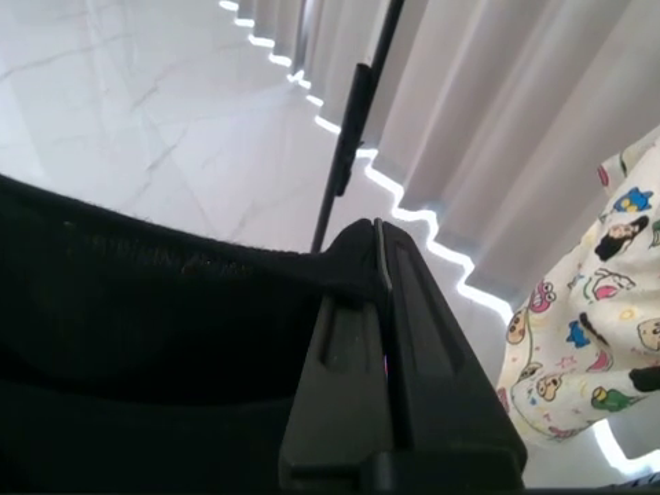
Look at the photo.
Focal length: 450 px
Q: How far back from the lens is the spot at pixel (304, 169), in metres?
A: It's about 1.63 metres away.
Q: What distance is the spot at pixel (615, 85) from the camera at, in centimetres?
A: 94 centimetres.
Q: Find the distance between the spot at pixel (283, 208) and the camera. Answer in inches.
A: Roughly 59 inches from the viewpoint.
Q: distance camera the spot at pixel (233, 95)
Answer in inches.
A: I'd estimate 72 inches.
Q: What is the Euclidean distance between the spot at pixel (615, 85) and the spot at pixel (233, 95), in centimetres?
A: That's roughly 138 centimetres.
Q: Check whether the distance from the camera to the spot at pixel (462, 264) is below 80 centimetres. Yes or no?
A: no
